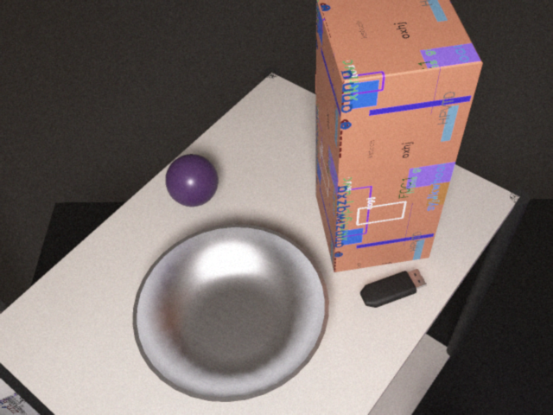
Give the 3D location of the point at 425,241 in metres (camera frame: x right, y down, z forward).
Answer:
(0.109, 0.025, 0.456)

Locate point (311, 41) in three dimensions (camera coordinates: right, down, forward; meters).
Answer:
(0.133, -0.629, 2.375)

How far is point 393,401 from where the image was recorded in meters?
0.72

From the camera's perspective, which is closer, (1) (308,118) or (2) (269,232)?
(2) (269,232)

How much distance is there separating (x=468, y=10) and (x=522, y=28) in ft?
0.71

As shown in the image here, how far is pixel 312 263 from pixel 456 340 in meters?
0.34

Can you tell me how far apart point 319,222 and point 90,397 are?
21.3 centimetres

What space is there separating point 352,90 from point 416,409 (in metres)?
0.51

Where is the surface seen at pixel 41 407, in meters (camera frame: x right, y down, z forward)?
(-0.210, 0.179, 0.558)

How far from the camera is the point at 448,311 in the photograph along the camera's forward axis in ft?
2.59

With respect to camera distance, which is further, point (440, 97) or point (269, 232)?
point (269, 232)

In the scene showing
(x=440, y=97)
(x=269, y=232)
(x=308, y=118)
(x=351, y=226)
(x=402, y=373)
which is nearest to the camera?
(x=440, y=97)

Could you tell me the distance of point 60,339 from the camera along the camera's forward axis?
45.2 cm

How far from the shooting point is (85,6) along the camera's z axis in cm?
258.1

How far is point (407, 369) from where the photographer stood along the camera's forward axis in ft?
2.43

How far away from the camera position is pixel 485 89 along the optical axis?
2177 mm

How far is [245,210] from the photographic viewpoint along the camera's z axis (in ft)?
1.68

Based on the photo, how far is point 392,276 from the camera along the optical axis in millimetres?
460

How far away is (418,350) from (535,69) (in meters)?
1.78

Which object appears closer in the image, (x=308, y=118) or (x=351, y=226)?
(x=351, y=226)

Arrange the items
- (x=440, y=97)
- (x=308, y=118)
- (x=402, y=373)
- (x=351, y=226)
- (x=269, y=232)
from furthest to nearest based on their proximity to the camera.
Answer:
(x=402, y=373), (x=308, y=118), (x=269, y=232), (x=351, y=226), (x=440, y=97)

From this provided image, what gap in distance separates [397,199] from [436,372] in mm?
401

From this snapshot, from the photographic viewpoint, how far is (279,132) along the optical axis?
0.56 metres
